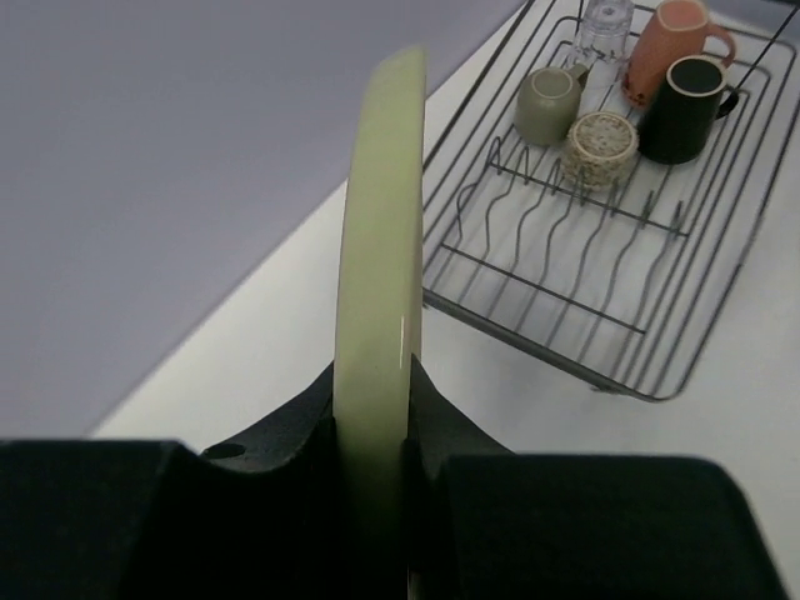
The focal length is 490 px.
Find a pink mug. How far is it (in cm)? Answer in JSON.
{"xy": [679, 28], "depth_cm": 44.3}
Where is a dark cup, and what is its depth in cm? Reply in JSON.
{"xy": [676, 125], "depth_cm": 44.9}
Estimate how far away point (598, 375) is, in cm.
43.3
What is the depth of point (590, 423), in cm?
43.2
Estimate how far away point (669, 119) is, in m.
0.45
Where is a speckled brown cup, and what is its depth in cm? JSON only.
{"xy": [598, 156], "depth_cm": 45.9}
